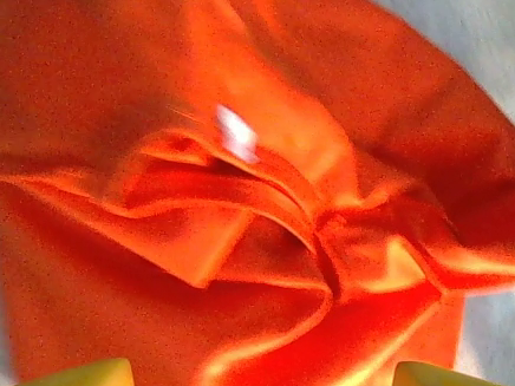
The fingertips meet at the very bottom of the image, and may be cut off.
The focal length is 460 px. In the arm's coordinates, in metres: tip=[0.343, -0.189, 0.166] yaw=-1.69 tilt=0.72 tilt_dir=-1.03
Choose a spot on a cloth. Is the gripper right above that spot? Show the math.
Cloth: at (248, 193)
Spot straight below the gripper: (102, 286)
Offset right in the picture ≈ 0.058 m
Offset up in the picture ≈ 0.038 m
Picture right, in the arm's axes = (cos(yaw), sin(yaw)) = (cos(-1.69), sin(-1.69)) = (-0.119, -0.993)
Picture up, in the arm's axes = (-sin(yaw), cos(yaw)) = (0.993, -0.119)
Move = offset right × picture right + offset up × picture up = 0.058 × (-0.119, -0.993) + 0.038 × (0.993, -0.119) = (0.031, -0.062) m
New position = tip + move = (0.343, -0.189) + (0.031, -0.062) = (0.374, -0.251) m
Distance to move = √(0.031² + (-0.062)²) = 0.069 m
Lined up (within 0.02 m)? 0.069 ≥ 0.02, so no
